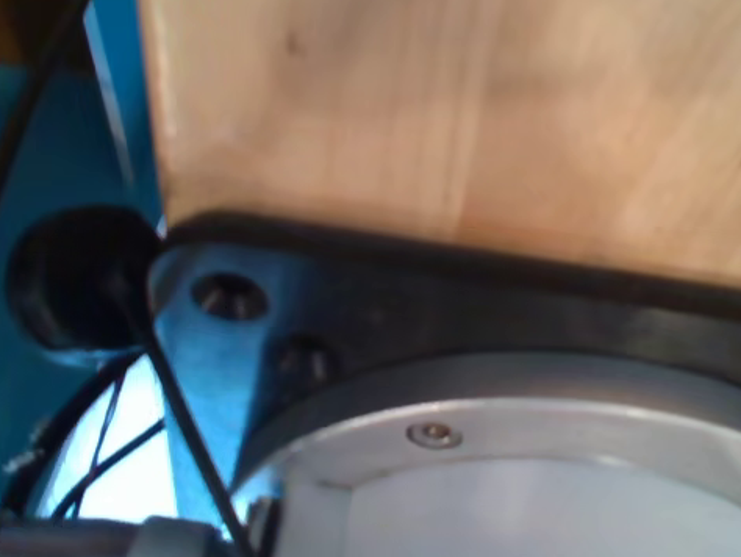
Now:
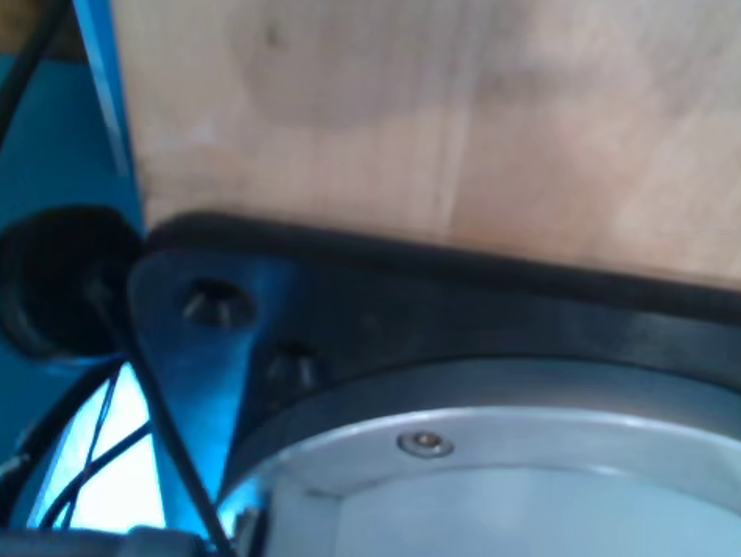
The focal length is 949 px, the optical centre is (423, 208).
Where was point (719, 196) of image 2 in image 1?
[718, 195]
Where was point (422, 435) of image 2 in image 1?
[431, 427]
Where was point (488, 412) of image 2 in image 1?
[495, 404]
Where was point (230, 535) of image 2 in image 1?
[244, 525]
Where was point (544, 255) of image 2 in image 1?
[550, 253]
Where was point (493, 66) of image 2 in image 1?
[501, 69]
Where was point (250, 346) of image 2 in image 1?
[264, 340]
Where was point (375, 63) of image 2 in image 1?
[389, 66]
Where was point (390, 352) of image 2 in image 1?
[400, 347]
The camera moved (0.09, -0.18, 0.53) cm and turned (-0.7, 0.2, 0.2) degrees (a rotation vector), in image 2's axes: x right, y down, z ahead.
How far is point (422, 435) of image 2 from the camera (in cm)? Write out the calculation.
Same point in image 1: (431, 427)
Lens distortion: small
With the camera's turn undone = (431, 427) rotated by (0.7, -0.2, -0.2) degrees = (428, 415)
Shift in y = 415 − 435 = -20 px
Pixels from centre = 415 − 208 = 207 px
Depth = (focal length × move down − pixels from centre × move ahead) ÷ shift = (949 × (-0.18) − 207 × 0.53) ÷ (-20) = (-170.82 − 109.71) ÷ (-20) = -280.53 ÷ (-20) = 14.0 cm
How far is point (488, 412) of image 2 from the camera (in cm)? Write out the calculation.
Same point in image 1: (495, 404)
Lens distortion: small
With the camera's turn undone = (495, 404) rotated by (0.7, -0.2, -0.2) degrees = (492, 392)
Shift in y = 392 − 412 = -20 px
Pixels from centre = 392 − 208 = 184 px
Depth = (focal length × move down − pixels from centre × move ahead) ÷ shift = (949 × (-0.18) − 184 × 0.53) ÷ (-20) = (-170.82 − 97.52) ÷ (-20) = -268.34 ÷ (-20) = 13.4 cm
